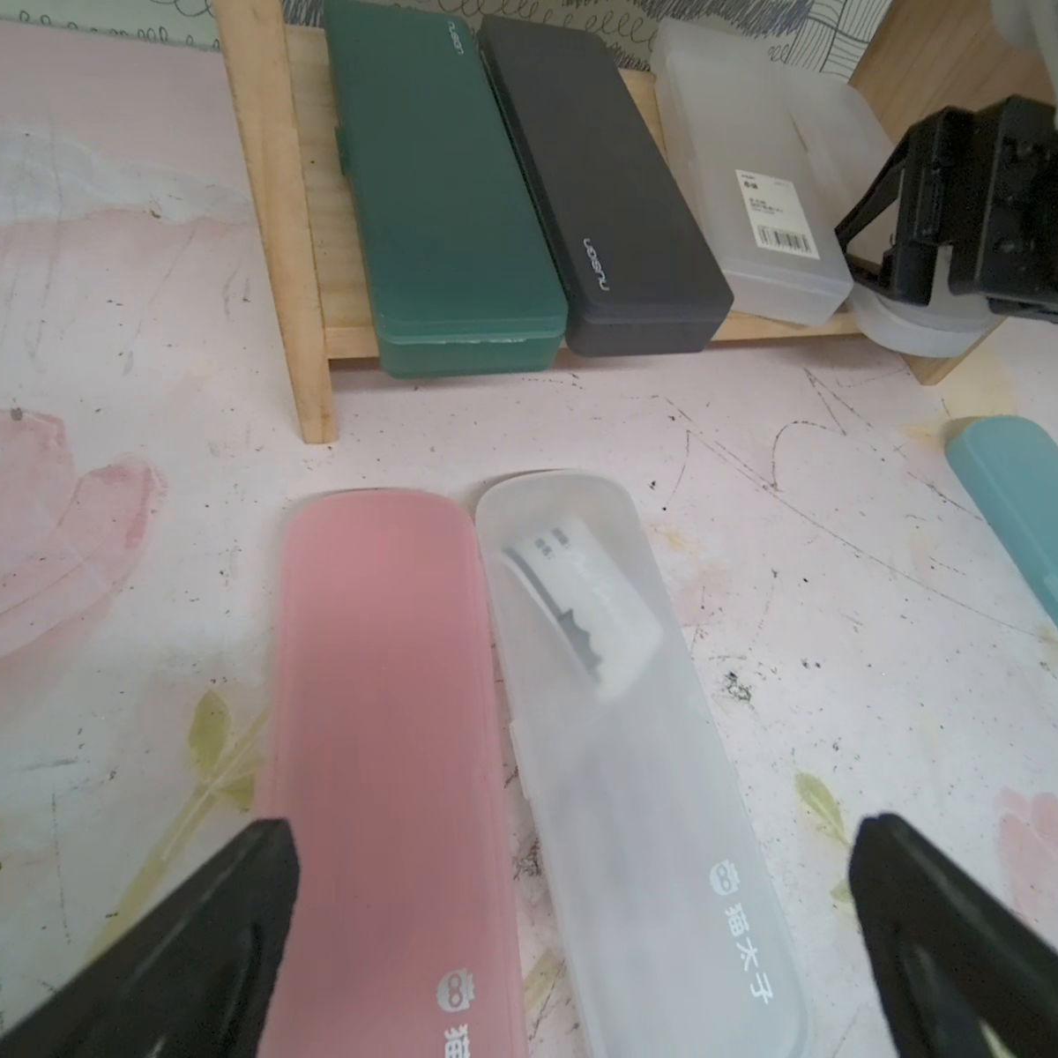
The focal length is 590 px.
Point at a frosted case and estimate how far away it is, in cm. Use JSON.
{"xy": [682, 967], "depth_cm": 20.4}
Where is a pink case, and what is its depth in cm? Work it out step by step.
Position in the image: (400, 972)
Opposite edges: (269, 774), (501, 774)
Size in pixels = 501 − 269 = 232 px
True size ≈ 7.4 cm
Depth = focal length × true size / size in pixels = 590 × 7.4 / 232 = 18.8 cm
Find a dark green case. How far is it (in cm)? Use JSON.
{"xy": [465, 288], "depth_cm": 21.0}
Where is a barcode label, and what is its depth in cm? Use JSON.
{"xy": [782, 233], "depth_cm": 27.7}
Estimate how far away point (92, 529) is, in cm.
22.8
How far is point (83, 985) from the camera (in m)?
0.064
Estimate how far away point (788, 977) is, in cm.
20.8
